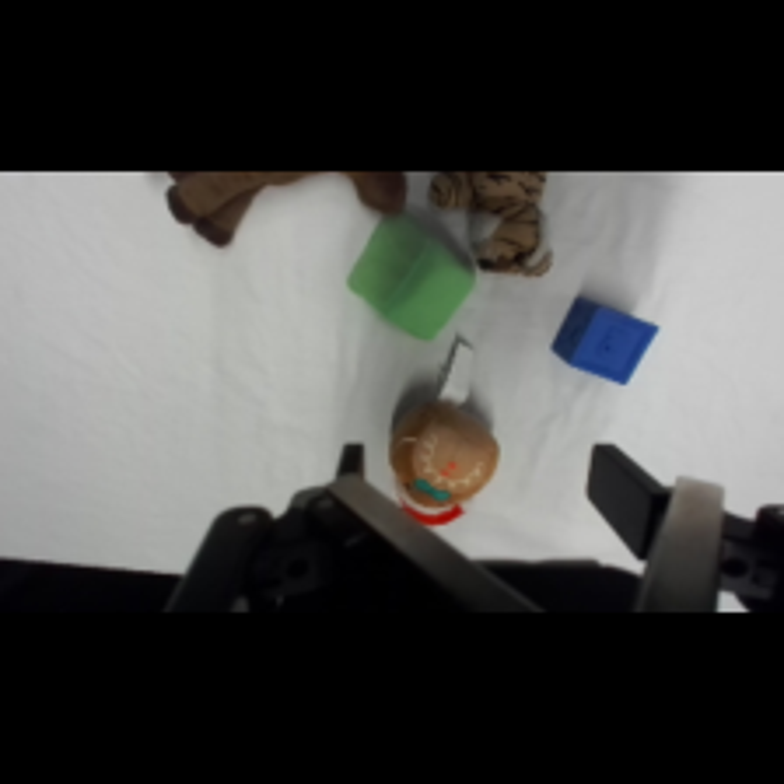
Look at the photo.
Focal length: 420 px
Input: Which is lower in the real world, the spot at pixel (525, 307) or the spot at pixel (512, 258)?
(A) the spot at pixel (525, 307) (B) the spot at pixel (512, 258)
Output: A
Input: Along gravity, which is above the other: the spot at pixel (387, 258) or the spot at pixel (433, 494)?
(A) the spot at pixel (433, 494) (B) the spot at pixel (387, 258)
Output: A
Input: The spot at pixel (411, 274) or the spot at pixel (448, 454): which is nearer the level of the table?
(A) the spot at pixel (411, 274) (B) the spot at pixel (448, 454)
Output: A
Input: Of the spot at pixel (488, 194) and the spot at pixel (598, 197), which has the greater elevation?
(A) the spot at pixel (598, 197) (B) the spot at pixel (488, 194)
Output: B
